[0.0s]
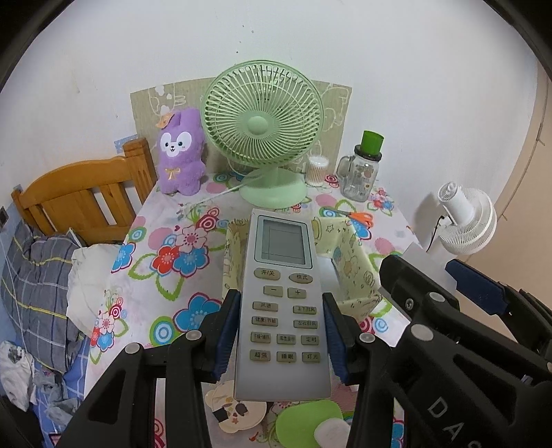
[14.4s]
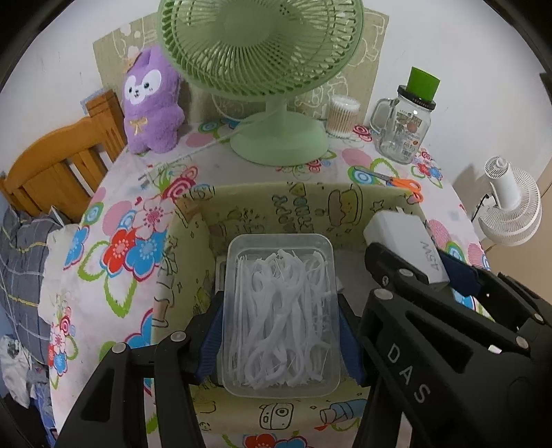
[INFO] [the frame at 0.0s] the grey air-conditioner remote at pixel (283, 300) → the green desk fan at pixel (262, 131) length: 30 centimetres
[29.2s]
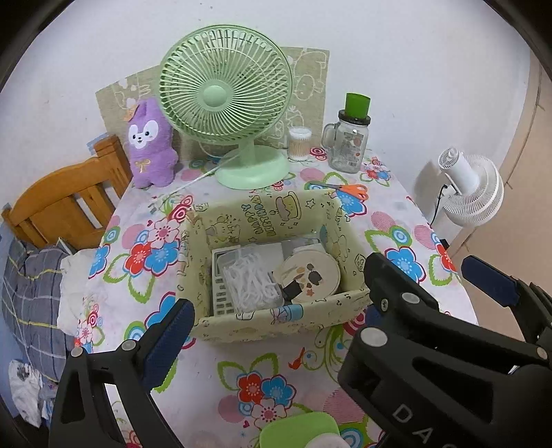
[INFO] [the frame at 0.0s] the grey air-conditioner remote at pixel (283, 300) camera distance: 10 centimetres
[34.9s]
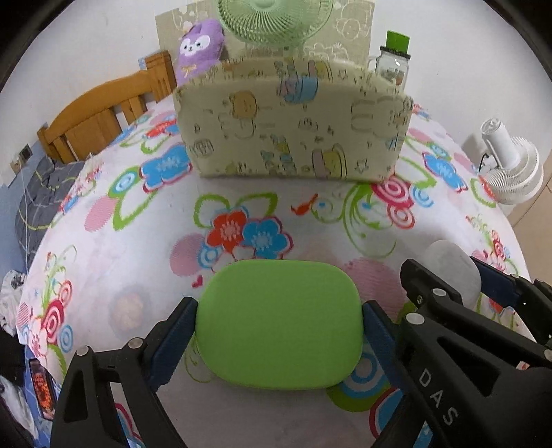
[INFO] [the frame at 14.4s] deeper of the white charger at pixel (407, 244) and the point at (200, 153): the point at (200, 153)
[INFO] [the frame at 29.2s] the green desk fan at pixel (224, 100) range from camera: 24 centimetres
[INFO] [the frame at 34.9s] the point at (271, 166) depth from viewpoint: 19 centimetres
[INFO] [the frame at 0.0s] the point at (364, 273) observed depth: 28 centimetres
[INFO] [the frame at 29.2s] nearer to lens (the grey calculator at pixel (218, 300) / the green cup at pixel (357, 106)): the grey calculator
